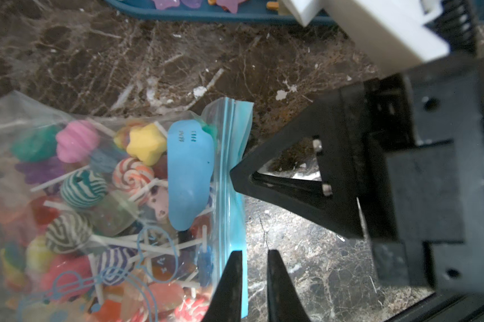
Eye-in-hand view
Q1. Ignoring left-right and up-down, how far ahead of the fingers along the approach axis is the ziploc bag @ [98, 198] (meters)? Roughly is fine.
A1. 0.02 m.

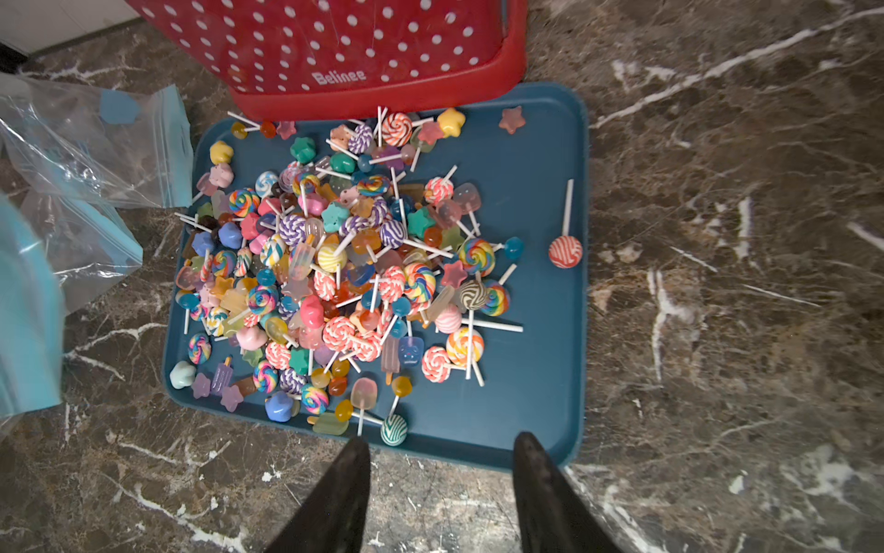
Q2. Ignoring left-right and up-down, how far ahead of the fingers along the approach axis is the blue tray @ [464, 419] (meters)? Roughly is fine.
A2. 0.10 m.

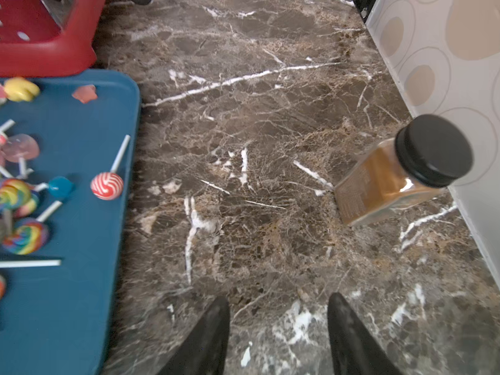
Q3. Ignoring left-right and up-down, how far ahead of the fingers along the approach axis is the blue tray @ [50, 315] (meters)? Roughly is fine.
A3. 0.03 m.

